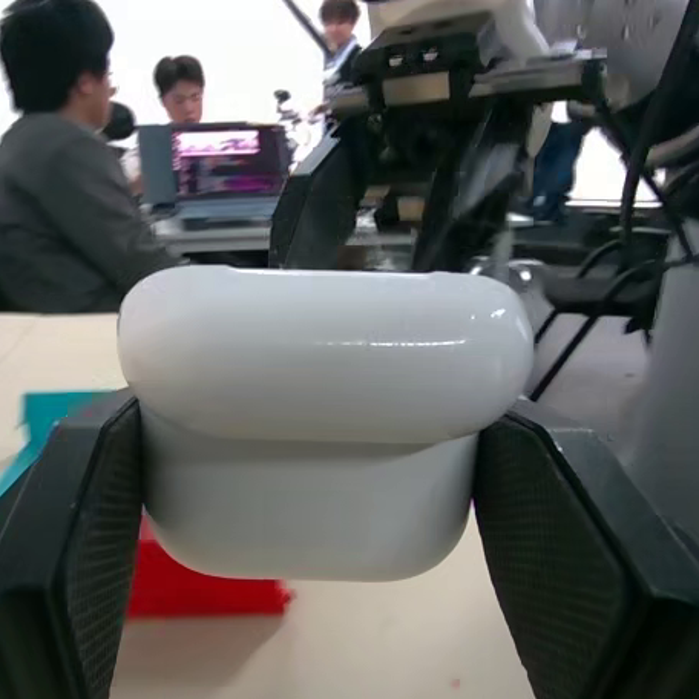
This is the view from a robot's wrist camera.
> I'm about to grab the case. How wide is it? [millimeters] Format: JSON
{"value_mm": 47}
